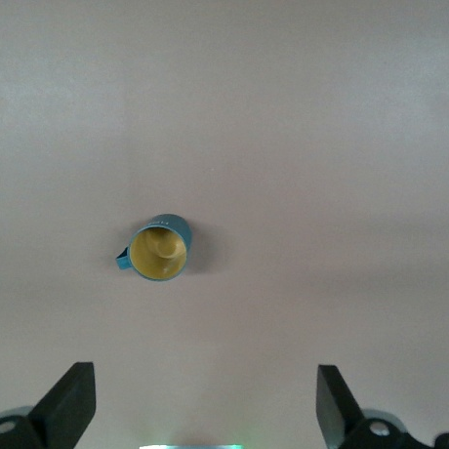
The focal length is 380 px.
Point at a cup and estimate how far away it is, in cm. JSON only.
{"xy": [157, 251], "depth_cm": 61.7}
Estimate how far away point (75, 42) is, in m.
0.538
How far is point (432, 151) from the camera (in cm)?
58.6
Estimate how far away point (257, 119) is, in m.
0.570
